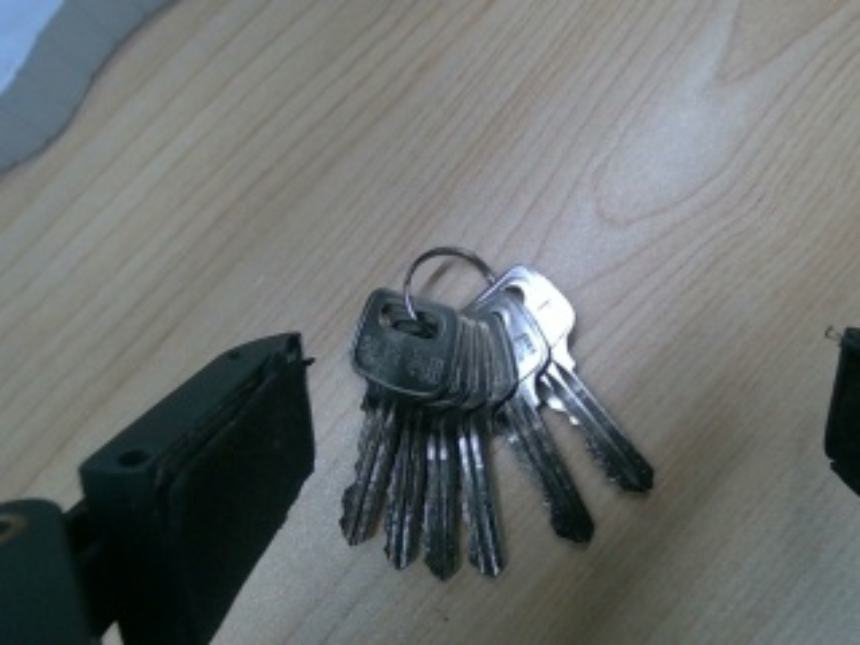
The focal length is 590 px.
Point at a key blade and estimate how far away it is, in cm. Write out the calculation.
Pixel: (616, 455)
Edges: (549, 370), (644, 491)
Apparent span = sqrt((644 - 549)^2 + (491 - 370)^2) = 154 px
True span ≈ 3.0 cm
Distance from the camera = focal length * true span / apparent span = 590 * 3.0 / 154 = 11.5 cm
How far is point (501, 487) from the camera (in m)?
0.12
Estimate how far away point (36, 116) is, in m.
0.14
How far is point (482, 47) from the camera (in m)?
0.14
